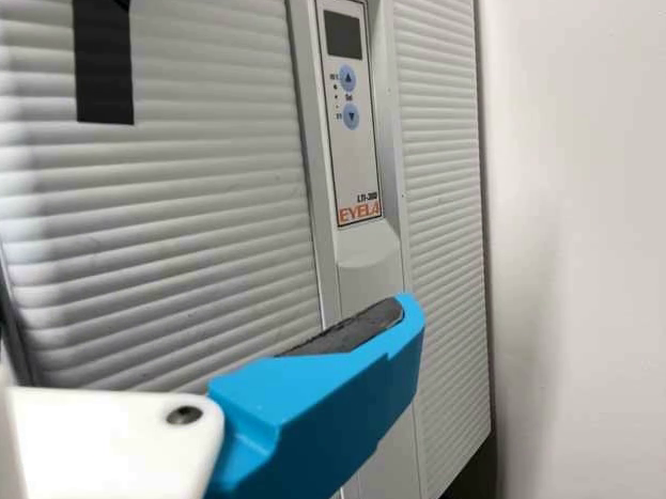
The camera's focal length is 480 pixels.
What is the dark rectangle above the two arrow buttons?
It is a small display screen that looks blank.

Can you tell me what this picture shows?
A blue and white gripper finger with a dark pad is in front of a pale, ridged EYELA appliance with a control panel, next to a plain light wall.

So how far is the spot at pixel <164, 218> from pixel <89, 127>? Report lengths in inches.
roughly 0.8 inches

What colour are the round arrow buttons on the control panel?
Light blue

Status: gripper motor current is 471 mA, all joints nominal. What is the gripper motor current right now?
The gripper motor current is 471 mA.

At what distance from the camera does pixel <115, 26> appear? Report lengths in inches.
roughly 3.4 inches

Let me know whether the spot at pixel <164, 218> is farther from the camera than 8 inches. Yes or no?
no

